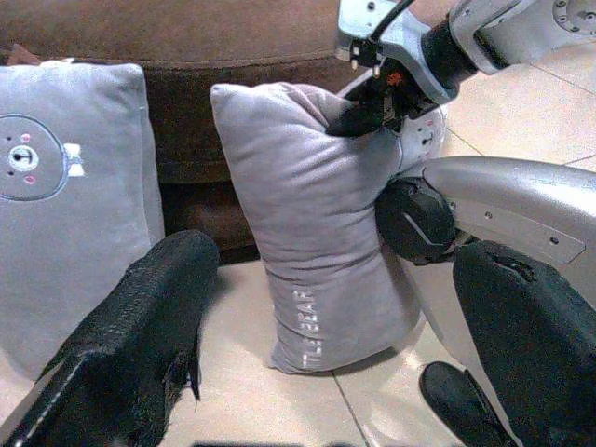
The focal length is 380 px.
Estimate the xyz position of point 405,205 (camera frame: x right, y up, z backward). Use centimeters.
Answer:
(10.1, 1.8, -37.0)

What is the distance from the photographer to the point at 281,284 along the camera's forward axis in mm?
468

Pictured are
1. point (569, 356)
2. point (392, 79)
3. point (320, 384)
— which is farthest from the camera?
point (320, 384)

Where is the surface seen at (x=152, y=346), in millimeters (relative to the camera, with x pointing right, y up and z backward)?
(-26, -21, -66)

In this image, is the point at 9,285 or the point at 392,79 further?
the point at 9,285

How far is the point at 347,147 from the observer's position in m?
0.36

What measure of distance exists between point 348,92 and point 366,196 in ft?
0.34

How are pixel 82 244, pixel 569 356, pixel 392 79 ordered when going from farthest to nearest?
pixel 82 244 → pixel 392 79 → pixel 569 356

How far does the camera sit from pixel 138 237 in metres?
0.39

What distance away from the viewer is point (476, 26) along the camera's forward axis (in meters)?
0.25

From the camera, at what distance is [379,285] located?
467 millimetres

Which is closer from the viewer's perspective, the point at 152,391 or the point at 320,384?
the point at 152,391

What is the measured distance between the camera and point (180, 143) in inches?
17.67

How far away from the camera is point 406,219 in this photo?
0.37m

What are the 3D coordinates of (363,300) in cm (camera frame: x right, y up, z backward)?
(7.6, -9.3, -46.7)

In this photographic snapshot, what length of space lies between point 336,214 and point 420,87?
0.473ft

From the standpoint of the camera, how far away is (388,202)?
15.34 inches

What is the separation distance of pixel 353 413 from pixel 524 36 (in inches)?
18.53

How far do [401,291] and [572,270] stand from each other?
237 millimetres

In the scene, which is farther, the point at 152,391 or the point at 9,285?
the point at 9,285

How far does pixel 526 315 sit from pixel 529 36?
23.9cm

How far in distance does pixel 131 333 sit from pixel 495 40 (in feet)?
0.93

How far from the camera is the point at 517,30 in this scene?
24.1cm
